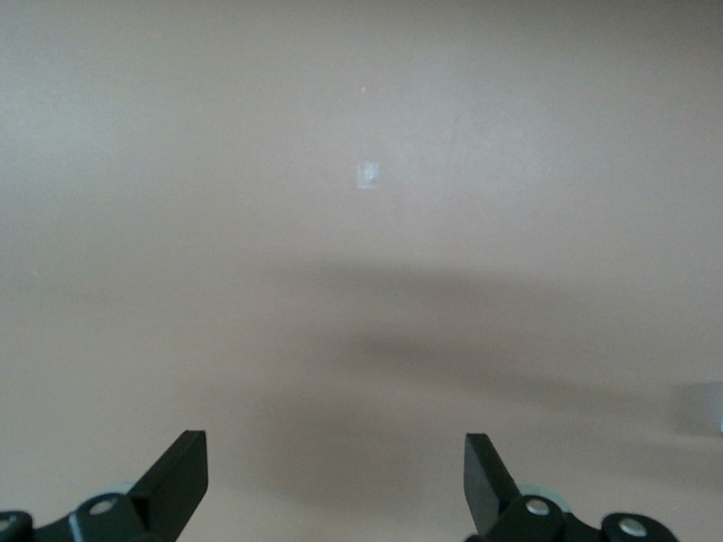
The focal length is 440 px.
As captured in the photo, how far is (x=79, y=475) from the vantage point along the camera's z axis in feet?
2.12

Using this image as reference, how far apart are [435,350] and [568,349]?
0.15 metres

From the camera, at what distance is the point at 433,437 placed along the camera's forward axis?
1.789ft

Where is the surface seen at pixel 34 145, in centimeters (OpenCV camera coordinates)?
(-42.9, -17.0, 56.2)

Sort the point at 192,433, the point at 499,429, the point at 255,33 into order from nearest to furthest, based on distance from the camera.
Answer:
the point at 192,433
the point at 255,33
the point at 499,429

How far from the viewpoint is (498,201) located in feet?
1.59

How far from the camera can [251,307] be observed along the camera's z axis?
0.55 metres

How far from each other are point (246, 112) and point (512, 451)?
517mm

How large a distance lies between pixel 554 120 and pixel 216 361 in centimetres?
49.7

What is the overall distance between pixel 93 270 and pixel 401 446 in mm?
468

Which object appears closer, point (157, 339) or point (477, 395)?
point (477, 395)

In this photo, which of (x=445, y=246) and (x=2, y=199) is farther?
(x=2, y=199)

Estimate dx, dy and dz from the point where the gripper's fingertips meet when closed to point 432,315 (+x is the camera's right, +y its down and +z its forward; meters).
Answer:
(0.090, -0.015, 0.355)

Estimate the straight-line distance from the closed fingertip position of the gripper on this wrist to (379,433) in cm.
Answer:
41.6

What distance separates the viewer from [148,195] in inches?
21.63

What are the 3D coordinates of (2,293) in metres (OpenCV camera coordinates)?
(-0.509, 0.024, 0.610)

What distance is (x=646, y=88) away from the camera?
44.2 centimetres

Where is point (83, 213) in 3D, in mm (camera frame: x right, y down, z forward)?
(-369, -81, 569)

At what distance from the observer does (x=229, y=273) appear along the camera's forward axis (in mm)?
550

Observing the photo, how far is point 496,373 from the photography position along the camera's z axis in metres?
0.52

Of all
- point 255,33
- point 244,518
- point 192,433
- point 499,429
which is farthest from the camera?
point 244,518

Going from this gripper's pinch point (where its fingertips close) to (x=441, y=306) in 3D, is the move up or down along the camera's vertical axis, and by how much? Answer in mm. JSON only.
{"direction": "up", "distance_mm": 26}

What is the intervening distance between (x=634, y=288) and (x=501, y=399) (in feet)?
0.64

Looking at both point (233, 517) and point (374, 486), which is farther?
point (233, 517)

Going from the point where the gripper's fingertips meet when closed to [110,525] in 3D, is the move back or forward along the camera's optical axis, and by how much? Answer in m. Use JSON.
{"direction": "back", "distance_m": 0.067}

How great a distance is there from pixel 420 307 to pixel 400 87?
0.819 feet

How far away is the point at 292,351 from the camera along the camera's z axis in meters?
0.56
